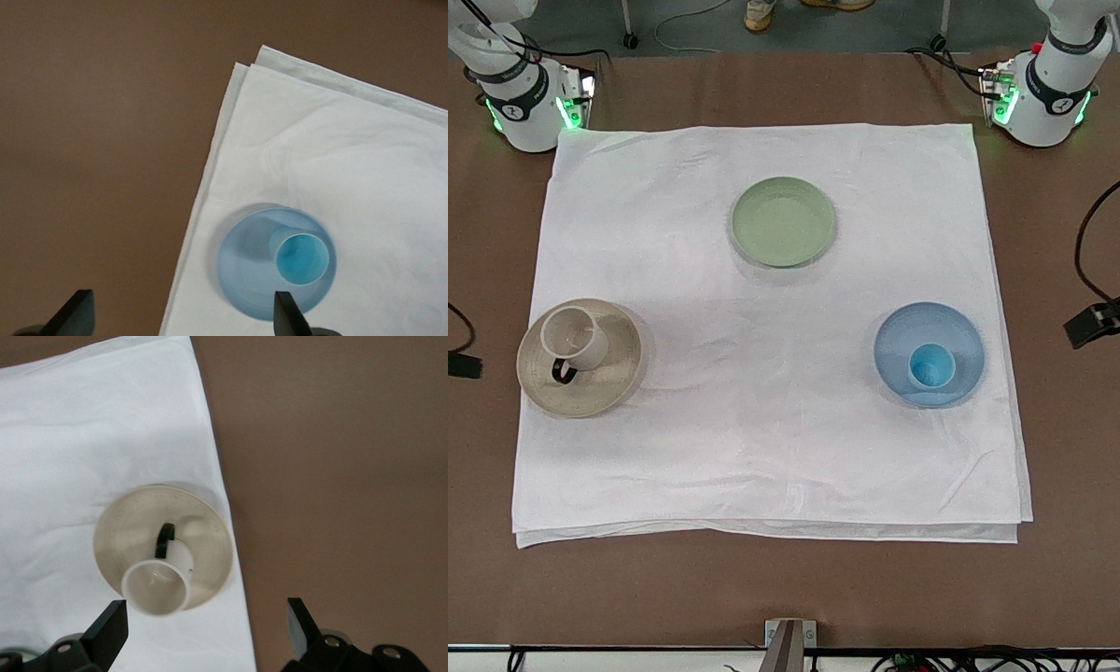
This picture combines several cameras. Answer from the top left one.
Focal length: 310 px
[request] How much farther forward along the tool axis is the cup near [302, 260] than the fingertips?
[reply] 313 mm
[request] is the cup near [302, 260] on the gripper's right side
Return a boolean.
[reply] True
